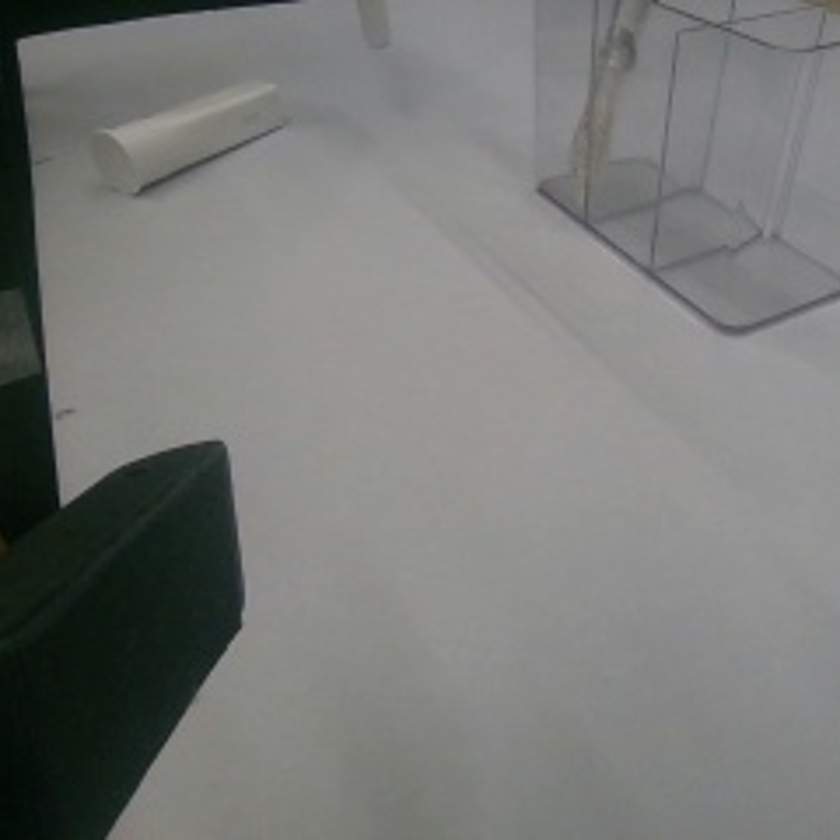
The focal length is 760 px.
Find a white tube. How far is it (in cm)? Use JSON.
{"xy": [152, 148], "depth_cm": 31.6}
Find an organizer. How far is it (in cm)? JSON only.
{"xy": [726, 106], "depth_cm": 20.7}
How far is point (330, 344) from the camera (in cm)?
24.1
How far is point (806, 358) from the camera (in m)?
0.237
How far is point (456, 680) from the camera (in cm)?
15.7
